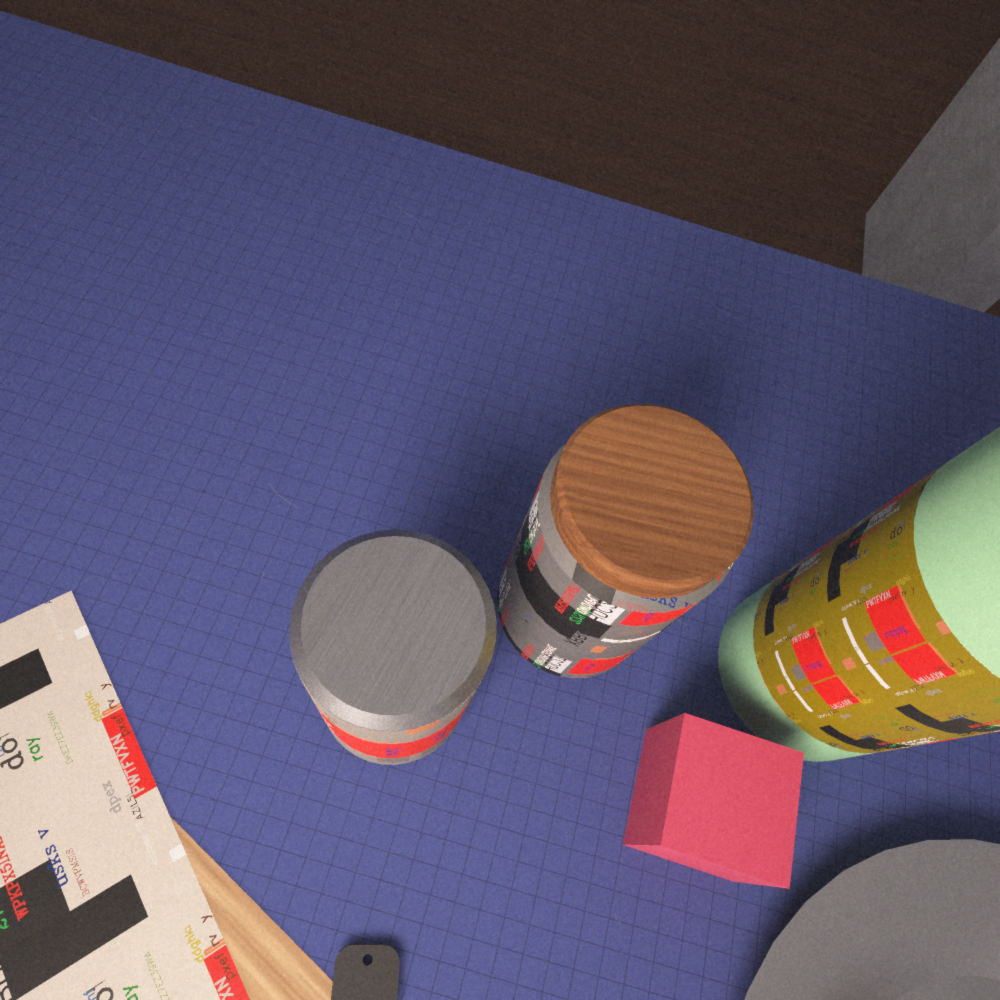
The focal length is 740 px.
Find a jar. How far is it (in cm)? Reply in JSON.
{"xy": [622, 538], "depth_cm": 23.7}
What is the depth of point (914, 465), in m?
0.44
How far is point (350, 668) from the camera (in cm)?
22.5
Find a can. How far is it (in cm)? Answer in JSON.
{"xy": [392, 642], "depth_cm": 23.0}
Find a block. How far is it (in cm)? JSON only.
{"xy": [716, 801], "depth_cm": 29.1}
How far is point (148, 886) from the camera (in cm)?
29.8
